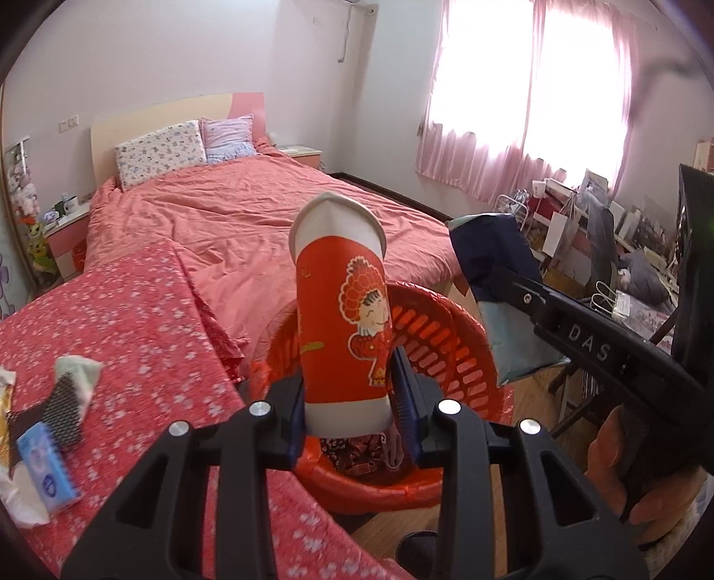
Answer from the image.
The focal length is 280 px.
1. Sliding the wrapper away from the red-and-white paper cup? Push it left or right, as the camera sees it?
right
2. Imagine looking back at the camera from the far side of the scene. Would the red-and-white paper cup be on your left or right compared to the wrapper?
right
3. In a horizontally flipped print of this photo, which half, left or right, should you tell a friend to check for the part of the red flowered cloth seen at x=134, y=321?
right
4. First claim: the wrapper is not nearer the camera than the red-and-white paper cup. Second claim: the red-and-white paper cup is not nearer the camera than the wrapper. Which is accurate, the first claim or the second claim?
the first claim
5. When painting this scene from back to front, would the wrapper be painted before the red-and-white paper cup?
yes
